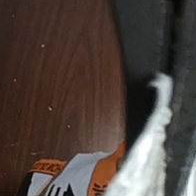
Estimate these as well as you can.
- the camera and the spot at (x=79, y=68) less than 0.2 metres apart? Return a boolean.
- false
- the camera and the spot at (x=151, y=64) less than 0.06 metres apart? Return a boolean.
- false
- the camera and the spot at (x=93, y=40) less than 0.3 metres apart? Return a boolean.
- false
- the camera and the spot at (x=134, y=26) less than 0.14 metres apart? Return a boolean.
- true
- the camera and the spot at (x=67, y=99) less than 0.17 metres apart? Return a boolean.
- false
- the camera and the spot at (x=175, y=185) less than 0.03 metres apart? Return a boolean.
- false
